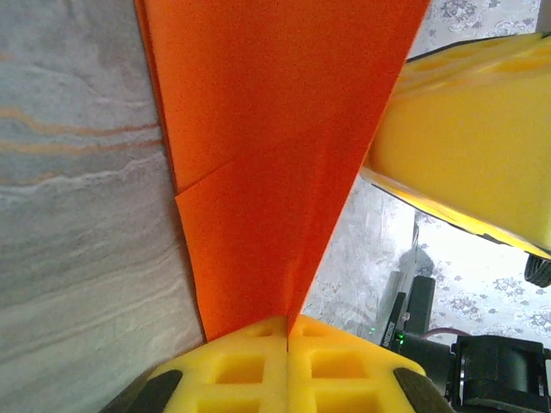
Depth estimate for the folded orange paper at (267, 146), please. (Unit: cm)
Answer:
6.9
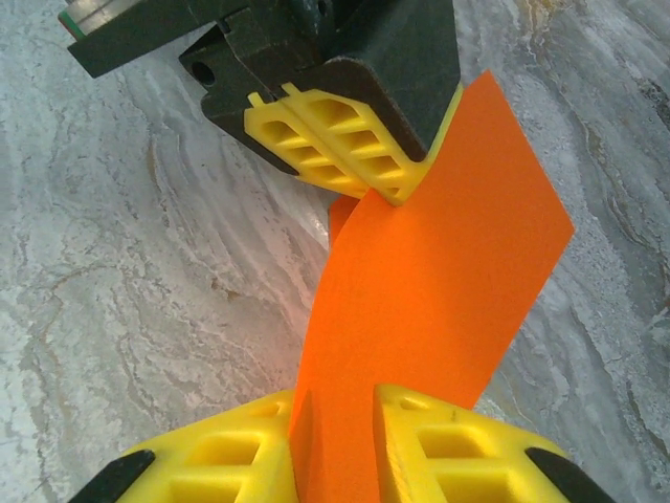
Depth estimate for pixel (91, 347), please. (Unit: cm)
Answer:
13.3
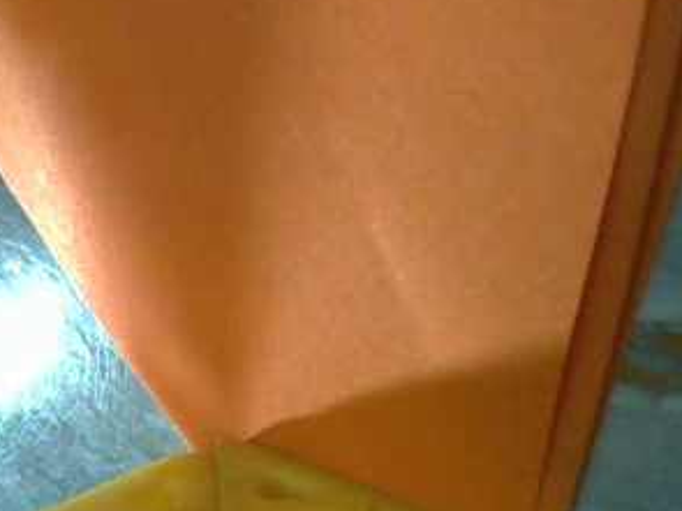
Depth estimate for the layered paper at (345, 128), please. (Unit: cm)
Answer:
6.5
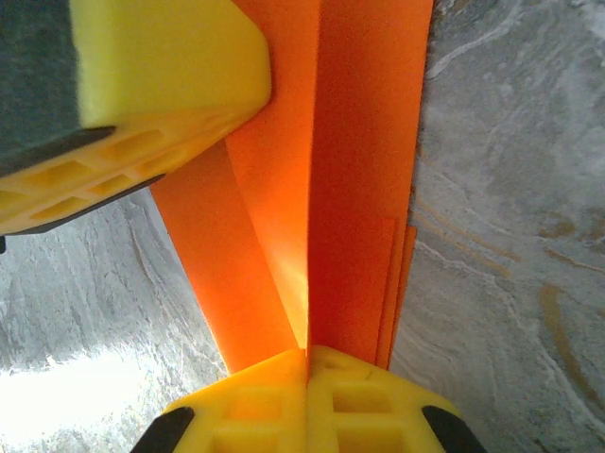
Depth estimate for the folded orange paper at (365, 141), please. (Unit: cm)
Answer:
8.1
